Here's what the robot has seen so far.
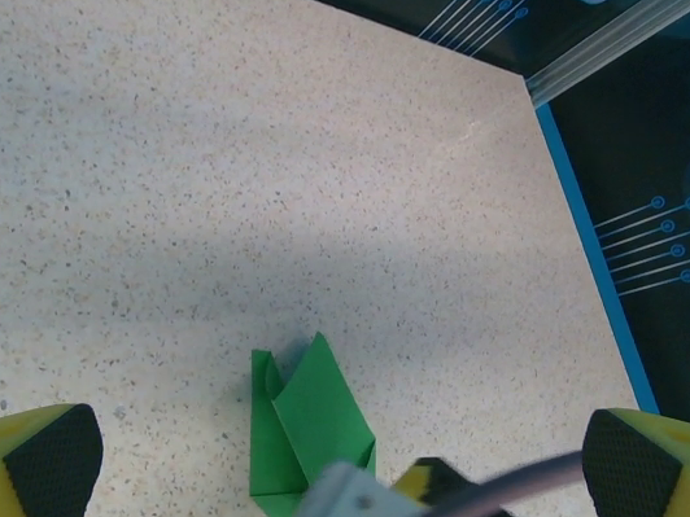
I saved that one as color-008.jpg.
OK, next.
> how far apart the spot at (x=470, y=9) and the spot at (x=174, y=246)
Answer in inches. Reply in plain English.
Somewhere around 20.7 inches.
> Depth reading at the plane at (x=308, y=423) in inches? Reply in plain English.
The depth is 14.1 inches.
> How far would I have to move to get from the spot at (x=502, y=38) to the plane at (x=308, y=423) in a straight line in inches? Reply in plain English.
I'd say 25.0 inches.
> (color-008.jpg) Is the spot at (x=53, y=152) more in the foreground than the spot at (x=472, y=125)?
Yes
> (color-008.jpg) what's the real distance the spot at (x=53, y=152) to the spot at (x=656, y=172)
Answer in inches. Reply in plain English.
I get 30.2 inches.
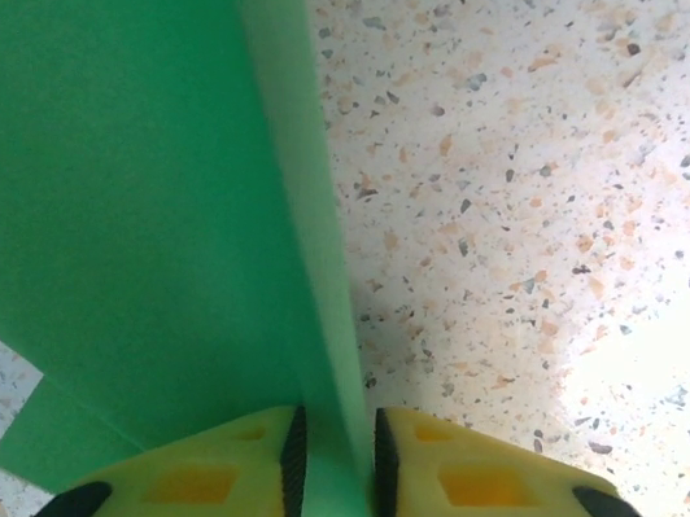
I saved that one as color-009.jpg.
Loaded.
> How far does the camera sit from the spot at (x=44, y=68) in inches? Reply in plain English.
3.5 inches from the camera.
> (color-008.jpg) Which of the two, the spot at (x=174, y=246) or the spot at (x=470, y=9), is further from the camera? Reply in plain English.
The spot at (x=470, y=9) lies farther out.
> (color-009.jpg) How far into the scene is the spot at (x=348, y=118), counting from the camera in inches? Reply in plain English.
It's 4.0 inches away.
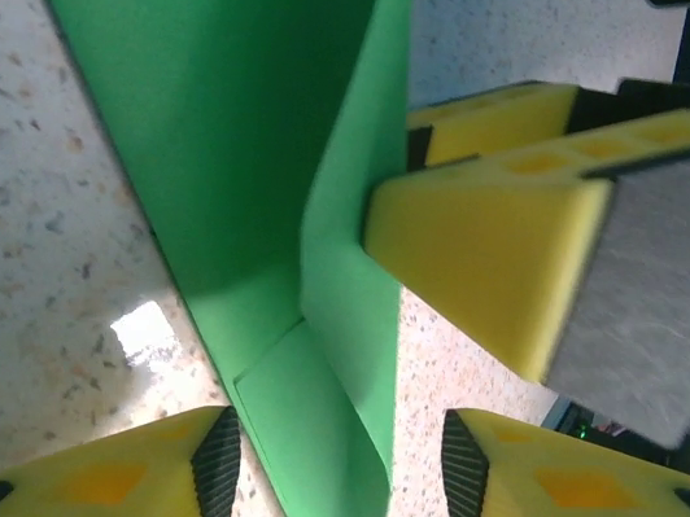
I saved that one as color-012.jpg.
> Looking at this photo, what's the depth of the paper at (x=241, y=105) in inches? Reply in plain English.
It's 3.9 inches away.
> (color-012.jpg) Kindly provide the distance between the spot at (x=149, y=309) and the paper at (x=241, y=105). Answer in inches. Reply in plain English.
They're about 1.7 inches apart.
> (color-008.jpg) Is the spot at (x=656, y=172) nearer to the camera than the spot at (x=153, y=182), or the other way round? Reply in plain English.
That would be the spot at (x=153, y=182).
